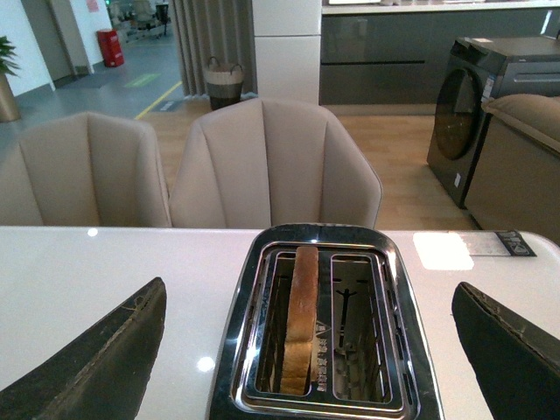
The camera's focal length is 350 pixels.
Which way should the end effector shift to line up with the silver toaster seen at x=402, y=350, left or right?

right

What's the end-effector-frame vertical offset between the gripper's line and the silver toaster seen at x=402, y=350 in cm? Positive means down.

+14.5

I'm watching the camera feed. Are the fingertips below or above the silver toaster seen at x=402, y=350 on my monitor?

above

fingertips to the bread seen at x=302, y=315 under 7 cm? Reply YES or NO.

NO

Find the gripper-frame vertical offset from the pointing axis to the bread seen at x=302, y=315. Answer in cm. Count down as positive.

+11.4

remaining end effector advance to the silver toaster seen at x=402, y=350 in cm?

9.5

